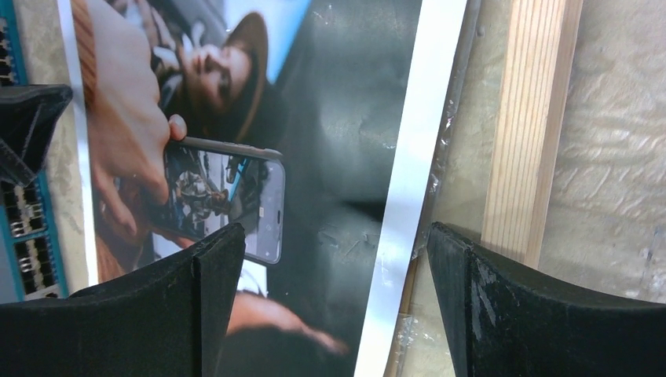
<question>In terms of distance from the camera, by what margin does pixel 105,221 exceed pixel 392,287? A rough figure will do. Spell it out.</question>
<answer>thirteen centimetres</answer>
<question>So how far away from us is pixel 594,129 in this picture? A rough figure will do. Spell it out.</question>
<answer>twelve centimetres</answer>
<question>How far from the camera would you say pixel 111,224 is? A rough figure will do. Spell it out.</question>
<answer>twenty-nine centimetres</answer>
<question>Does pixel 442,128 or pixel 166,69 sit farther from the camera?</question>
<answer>pixel 166,69</answer>
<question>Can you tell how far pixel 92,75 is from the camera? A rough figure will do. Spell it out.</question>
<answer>twenty-six centimetres</answer>
